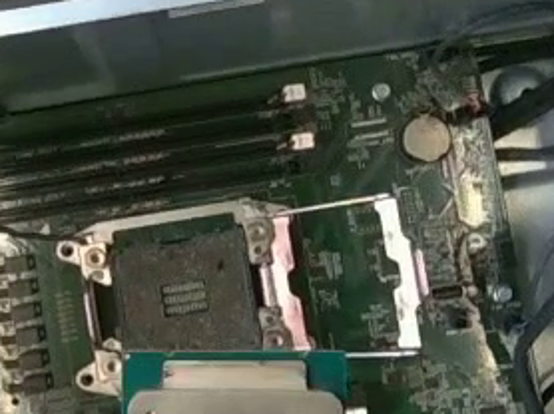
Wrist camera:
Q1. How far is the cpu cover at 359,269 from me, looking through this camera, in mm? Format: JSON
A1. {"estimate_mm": 348}

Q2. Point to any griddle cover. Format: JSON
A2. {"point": null}

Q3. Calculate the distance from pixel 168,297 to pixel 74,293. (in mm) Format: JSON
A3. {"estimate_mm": 40}

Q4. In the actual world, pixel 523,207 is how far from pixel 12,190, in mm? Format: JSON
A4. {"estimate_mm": 227}

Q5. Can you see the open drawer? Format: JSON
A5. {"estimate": false}

